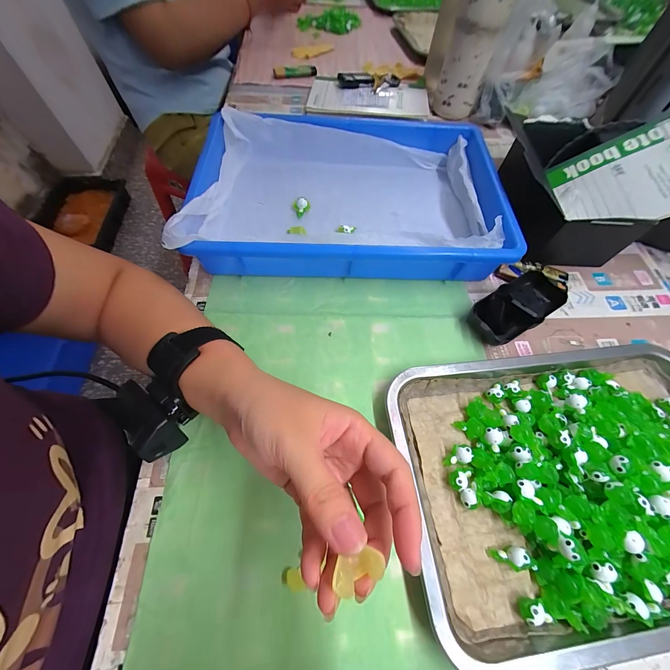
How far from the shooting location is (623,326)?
12.98 inches

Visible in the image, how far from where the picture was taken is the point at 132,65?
72.0 cm

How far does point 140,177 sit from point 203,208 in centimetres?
203.4

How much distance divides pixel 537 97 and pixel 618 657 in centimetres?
61.6

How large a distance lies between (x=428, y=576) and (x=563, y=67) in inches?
24.41

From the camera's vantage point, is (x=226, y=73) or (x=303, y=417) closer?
(x=303, y=417)

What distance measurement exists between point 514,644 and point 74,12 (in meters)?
1.204

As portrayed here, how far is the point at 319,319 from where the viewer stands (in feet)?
1.055

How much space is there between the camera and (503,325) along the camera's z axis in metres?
0.305

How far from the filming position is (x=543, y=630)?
199mm

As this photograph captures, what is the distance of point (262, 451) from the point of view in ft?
0.526

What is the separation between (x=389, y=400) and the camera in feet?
0.843

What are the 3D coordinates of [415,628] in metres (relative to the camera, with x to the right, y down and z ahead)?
(0.056, 0.205, 0.203)

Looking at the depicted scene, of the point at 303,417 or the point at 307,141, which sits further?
the point at 307,141

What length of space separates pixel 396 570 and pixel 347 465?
111mm

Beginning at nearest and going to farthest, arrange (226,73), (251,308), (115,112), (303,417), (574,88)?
1. (303,417)
2. (251,308)
3. (574,88)
4. (226,73)
5. (115,112)

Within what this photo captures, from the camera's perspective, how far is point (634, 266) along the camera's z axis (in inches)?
14.67

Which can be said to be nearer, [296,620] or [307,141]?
[296,620]

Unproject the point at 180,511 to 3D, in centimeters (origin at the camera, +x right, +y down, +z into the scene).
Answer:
(-12.2, 13.9, 22.9)

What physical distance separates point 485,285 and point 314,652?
37.0 centimetres

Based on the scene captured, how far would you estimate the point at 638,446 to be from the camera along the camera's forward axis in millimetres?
233

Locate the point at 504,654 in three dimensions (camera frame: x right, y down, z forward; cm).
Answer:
(11.0, 20.7, 18.8)

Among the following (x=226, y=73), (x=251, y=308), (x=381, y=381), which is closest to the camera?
(x=381, y=381)
